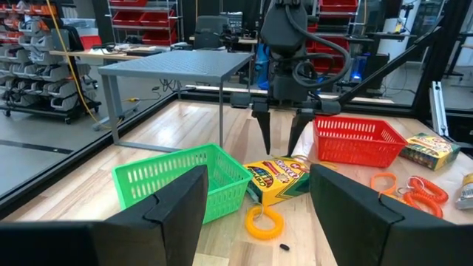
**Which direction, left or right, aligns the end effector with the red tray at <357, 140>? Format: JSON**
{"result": "right"}

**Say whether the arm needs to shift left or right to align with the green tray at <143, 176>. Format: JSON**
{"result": "left"}

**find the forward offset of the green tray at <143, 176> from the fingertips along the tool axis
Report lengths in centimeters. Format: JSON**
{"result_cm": 19.5}

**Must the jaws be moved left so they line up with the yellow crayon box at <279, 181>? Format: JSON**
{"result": false}

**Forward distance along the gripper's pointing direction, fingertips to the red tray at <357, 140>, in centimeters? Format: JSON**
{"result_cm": 28.1}

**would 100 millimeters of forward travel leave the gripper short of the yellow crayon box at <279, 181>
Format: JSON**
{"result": true}

